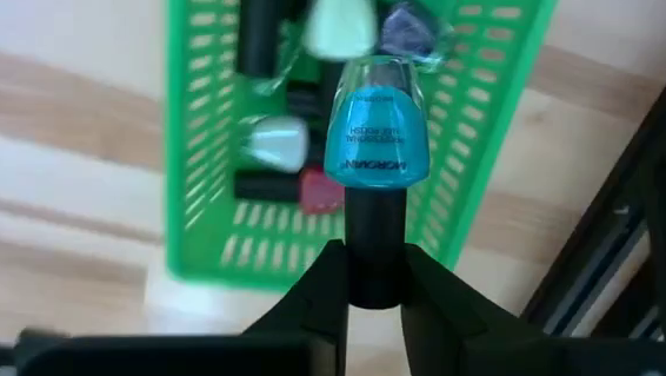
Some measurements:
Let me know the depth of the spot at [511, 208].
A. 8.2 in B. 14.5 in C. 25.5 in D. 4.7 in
A
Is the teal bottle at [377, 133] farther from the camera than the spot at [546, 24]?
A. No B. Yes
A
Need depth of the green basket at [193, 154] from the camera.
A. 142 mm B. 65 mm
A
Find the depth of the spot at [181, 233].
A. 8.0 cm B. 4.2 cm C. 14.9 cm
C
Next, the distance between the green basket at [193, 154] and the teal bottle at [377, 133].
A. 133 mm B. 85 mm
B
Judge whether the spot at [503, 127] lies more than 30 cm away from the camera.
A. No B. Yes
A
